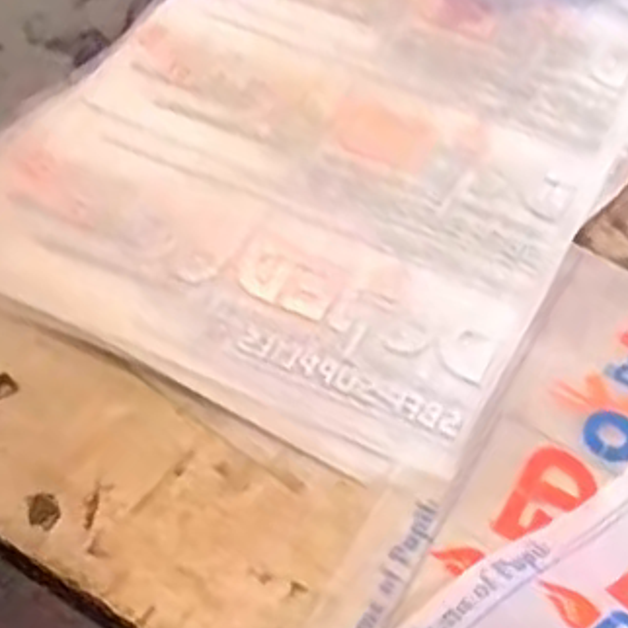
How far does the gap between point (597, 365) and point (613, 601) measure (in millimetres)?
126

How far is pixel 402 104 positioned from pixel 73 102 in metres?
0.169

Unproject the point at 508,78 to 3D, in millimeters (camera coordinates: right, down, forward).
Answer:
(102, -123, 580)

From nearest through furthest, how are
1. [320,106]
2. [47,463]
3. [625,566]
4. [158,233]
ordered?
[625,566], [47,463], [158,233], [320,106]

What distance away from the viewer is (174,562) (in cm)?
42.4

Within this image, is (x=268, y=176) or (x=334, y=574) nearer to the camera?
(x=334, y=574)

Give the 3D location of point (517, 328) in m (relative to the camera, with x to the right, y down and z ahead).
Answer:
(0.091, 0.007, 0.487)

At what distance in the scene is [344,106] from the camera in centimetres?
56.9

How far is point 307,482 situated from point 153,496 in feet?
0.206

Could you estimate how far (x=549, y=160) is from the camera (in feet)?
1.800

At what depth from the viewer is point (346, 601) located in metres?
0.411

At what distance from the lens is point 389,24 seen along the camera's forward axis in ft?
1.982

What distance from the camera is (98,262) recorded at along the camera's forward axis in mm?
510

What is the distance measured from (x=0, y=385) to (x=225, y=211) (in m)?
0.132

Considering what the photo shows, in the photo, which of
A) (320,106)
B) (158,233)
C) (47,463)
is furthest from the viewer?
(320,106)

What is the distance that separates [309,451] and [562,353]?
12.2 cm

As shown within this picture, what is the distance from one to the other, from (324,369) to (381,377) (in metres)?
0.025

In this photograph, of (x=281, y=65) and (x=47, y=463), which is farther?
(x=281, y=65)

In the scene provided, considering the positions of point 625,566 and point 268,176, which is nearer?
point 625,566

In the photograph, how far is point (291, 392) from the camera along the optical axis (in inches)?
18.40

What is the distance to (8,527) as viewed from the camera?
0.433 meters

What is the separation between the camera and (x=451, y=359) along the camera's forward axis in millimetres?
476

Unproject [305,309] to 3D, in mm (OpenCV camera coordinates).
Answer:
(-4, -2, 494)
